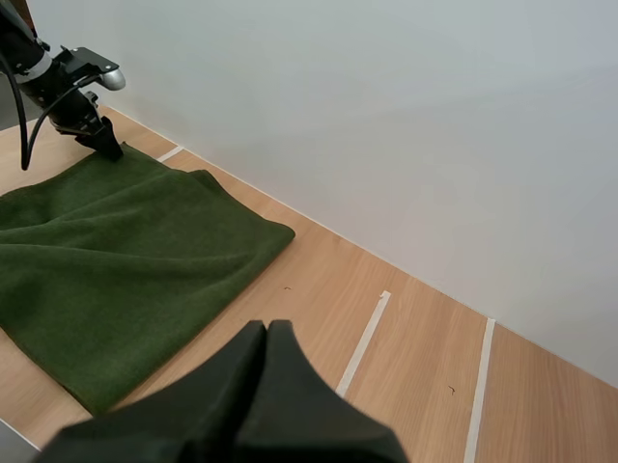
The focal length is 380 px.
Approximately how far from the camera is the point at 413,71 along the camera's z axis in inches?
16.95

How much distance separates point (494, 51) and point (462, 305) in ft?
1.212

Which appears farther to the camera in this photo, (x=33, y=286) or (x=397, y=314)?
(x=397, y=314)

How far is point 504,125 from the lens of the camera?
1.376 feet

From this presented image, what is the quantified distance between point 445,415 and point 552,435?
0.148 m

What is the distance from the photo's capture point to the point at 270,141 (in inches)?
23.07

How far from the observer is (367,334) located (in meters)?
0.511

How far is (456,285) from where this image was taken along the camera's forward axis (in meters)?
0.579

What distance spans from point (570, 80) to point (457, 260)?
27.1 centimetres

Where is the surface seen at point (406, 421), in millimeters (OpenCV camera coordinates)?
(110, 221, 440)

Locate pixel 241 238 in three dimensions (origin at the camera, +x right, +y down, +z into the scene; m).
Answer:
(-0.108, 0.006, 0.567)

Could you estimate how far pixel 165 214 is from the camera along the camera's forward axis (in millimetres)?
564

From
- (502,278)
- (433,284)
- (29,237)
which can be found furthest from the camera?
(433,284)

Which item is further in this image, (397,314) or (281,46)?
(397,314)

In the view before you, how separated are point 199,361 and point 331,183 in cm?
31.3

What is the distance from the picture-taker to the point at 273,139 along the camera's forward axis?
580 millimetres

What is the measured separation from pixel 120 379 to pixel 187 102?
1.436ft

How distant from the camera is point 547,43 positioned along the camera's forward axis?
0.360m

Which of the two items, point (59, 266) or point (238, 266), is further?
point (238, 266)

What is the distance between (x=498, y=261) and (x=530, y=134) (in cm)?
18.7

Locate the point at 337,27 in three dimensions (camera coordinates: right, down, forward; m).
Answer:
(0.029, -0.246, 0.440)

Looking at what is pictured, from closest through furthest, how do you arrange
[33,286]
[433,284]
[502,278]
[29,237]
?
[33,286] < [29,237] < [502,278] < [433,284]

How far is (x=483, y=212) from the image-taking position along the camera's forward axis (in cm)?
49.1
